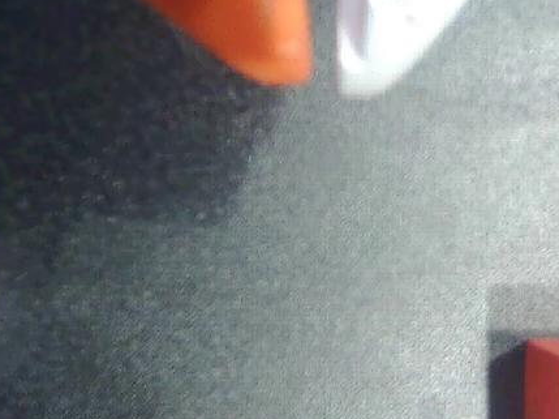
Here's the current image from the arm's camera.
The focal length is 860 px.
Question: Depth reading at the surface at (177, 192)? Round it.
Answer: 14 cm

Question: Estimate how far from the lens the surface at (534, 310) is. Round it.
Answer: 14 cm

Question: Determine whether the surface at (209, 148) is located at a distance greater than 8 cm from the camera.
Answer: yes

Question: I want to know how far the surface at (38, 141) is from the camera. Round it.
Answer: 15 cm

